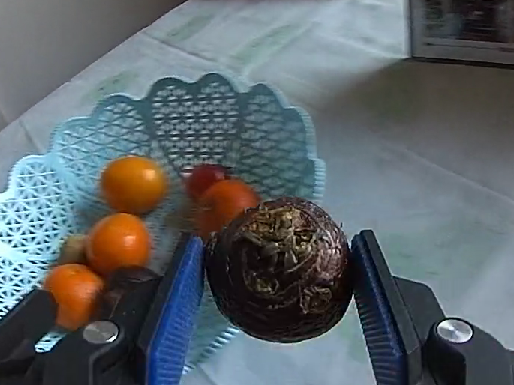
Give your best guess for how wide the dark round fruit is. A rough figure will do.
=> 0.04 m
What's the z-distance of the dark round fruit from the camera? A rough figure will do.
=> 0.11 m
